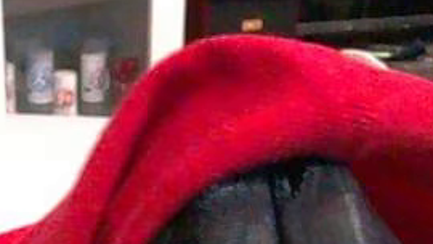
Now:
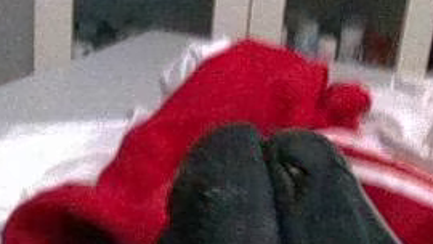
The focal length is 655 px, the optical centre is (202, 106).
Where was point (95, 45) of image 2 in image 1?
out of view
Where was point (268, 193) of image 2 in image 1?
on the gripper
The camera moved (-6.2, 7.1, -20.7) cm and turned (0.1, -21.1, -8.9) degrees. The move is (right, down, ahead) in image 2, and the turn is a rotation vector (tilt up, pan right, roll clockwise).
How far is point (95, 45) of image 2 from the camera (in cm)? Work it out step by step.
Match in image 1: out of view, so can't triangulate
Depth by eye ≈ 116.0 cm
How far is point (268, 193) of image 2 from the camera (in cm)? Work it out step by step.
Match in image 1: it moves with the camera, so can't triangulate
Depth by eye ≈ 7.4 cm
